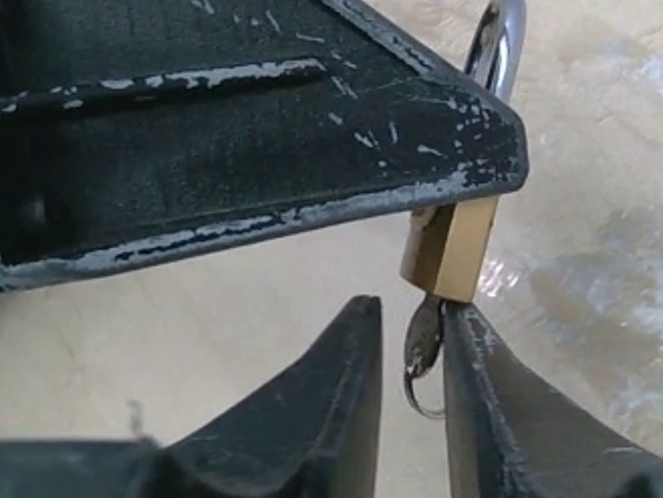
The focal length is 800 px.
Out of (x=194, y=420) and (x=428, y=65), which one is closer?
(x=428, y=65)

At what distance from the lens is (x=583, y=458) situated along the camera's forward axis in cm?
7.4

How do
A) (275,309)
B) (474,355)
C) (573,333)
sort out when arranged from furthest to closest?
(275,309) → (573,333) → (474,355)

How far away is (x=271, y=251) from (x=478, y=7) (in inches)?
4.97

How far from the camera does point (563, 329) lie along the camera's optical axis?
0.245 metres

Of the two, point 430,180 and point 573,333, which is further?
point 573,333

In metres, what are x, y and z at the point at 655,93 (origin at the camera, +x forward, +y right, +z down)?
(0.255, 0.109, -0.052)

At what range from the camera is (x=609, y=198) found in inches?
9.89

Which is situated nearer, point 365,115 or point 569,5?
point 365,115

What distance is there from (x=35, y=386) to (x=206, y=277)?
3.74 inches

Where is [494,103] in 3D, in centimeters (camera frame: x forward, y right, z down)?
(12.3, 2.6, -2.3)

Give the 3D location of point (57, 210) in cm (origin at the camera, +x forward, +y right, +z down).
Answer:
(11.8, -3.9, -0.6)

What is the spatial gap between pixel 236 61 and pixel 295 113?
0.037 ft

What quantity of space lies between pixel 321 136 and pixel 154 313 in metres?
0.231

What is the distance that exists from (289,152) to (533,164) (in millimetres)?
168

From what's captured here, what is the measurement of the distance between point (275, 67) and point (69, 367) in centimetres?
26.7

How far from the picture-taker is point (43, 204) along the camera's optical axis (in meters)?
0.113

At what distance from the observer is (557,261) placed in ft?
0.830

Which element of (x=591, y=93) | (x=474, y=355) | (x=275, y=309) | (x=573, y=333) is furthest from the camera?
(x=275, y=309)

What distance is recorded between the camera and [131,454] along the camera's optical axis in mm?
37

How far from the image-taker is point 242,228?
0.376 feet

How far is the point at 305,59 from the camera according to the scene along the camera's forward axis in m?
0.118

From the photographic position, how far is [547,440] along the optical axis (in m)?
0.079
